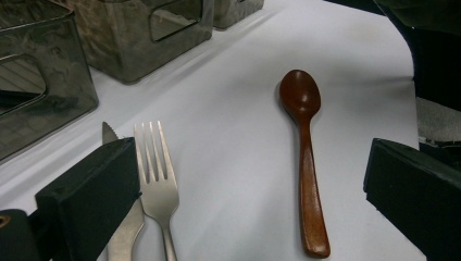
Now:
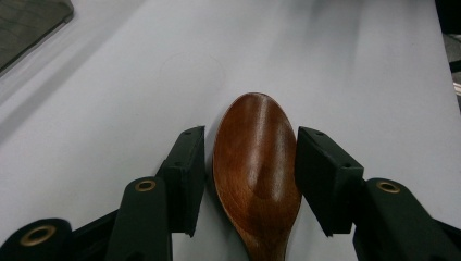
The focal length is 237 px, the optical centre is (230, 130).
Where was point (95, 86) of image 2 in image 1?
[223, 64]
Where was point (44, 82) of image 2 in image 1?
[201, 59]
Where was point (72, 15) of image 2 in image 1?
[211, 37]
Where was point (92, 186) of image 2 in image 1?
[226, 95]
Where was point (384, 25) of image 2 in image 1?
[376, 64]
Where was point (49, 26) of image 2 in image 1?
[203, 39]
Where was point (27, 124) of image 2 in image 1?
[197, 71]
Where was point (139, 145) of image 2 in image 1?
[245, 86]
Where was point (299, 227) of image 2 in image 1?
[319, 125]
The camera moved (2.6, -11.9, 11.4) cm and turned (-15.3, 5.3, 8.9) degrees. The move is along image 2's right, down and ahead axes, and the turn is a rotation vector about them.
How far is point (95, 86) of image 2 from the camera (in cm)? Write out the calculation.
Same point in image 1: (223, 64)
Lens distortion: small
Corrected for the turn = (223, 64) rotated by (15.3, -5.3, -8.9) degrees = (182, -8)
Disparity in y = -8 - 86 = -94 px
Pixels from centre = -8 - 130 = -138 px
Depth = (focal length * move down - pixels from centre * move ahead) / disparity = (237 * (-11.9) - (-138) * 11.4) / (-94) = (-2820.3 - (-1573.2)) / (-94) = -1247.1 / (-94) = 13.3 cm
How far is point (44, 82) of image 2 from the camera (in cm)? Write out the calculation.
Same point in image 1: (201, 59)
Lens distortion: small
Corrected for the turn = (201, 59) rotated by (15.3, -5.3, -8.9) degrees = (155, -12)
Disparity in x = 155 - 44 = 111 px
Pixels from centre = 155 - 230 = -75 px
Depth = (focal length * move right - pixels from centre * move ahead) / disparity = (237 * 2.6 - (-75) * 11.4) / 111 = (616.2 - (-855)) / 111 = 1471.2 / 111 = 13.3 cm
